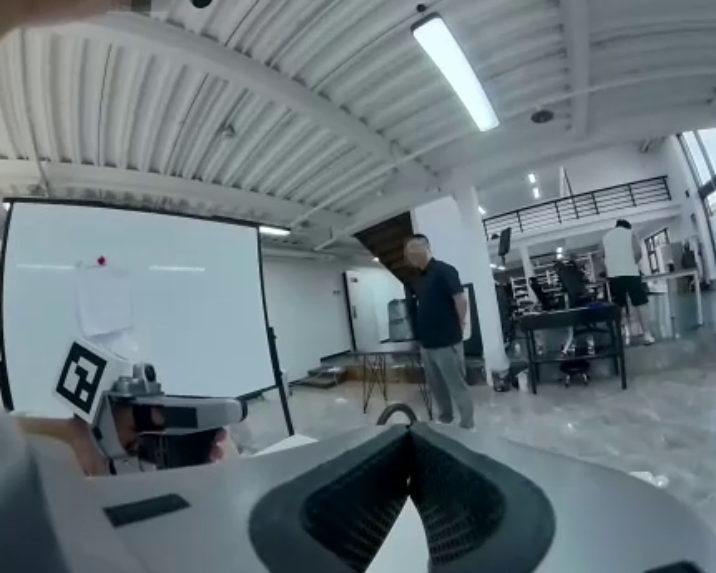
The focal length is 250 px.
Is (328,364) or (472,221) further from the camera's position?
(328,364)

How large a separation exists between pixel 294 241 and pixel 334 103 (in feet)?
11.050

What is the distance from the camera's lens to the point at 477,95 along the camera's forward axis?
144.9 centimetres

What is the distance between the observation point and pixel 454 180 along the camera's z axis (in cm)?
311.6

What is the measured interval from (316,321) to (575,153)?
5.138 metres

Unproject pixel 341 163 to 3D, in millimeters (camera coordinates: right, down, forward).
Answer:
(-234, -1479, 2917)

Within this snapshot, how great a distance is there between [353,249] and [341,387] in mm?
2861

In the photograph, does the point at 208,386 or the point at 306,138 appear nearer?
the point at 208,386

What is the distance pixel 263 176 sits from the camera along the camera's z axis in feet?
9.715

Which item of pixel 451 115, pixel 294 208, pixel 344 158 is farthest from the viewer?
pixel 294 208

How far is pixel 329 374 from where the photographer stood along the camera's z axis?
466.3 centimetres

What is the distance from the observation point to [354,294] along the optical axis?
5436 millimetres

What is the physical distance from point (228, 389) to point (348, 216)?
12.425ft

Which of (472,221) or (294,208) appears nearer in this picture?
(472,221)

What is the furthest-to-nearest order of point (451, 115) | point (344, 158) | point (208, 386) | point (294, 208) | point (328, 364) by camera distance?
point (328, 364), point (294, 208), point (344, 158), point (451, 115), point (208, 386)

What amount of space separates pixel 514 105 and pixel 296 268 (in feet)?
14.697

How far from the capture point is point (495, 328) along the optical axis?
2.733m

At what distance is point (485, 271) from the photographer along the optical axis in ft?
9.424

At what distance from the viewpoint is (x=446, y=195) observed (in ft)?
10.818

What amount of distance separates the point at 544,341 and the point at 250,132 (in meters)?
3.886

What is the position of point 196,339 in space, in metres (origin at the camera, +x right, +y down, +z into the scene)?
(-0.764, 0.238, 1.108)

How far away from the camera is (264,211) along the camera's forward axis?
3.876 meters

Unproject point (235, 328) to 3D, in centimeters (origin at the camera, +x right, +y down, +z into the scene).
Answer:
(-64.0, 20.7, 126.9)
